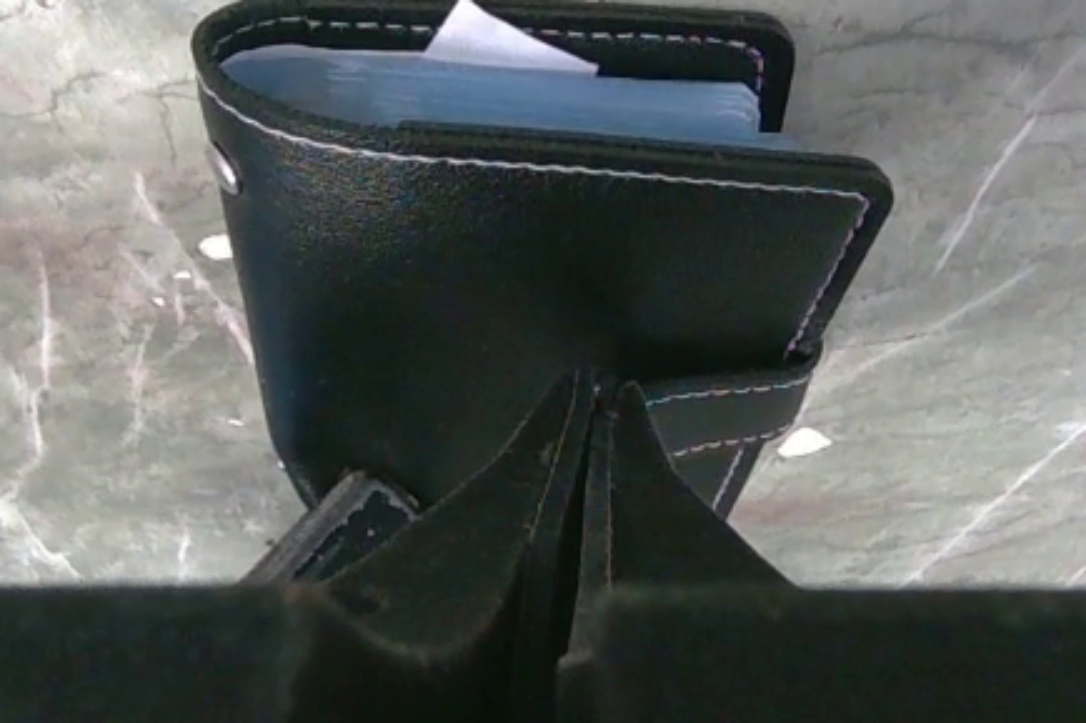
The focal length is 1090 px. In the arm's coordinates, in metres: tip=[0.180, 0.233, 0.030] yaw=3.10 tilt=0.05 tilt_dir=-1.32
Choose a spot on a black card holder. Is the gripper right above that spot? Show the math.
Black card holder: pixel (471, 261)
Spot straight below the gripper: (600, 271)
Gap right in the picture: about -0.015 m
Gap up in the picture: about 0.022 m
Picture right, in the arm's axes = (cos(yaw), sin(yaw)) = (cos(3.10), sin(3.10)) = (-0.999, 0.042)
Picture up, in the arm's axes = (-sin(yaw), cos(yaw)) = (-0.042, -0.999)
Move = gap right * picture right + gap up * picture up = -0.015 * (-0.999, 0.042) + 0.022 * (-0.042, -0.999) = (0.014, -0.023) m
Goal = tip + move = (0.180, 0.233) + (0.014, -0.023) = (0.194, 0.210) m
Distance to move = sqrt(0.014^2 + (-0.023)^2) = 0.027 m
Lined up (within 0.02 m)? 0.027 >= 0.02, so no
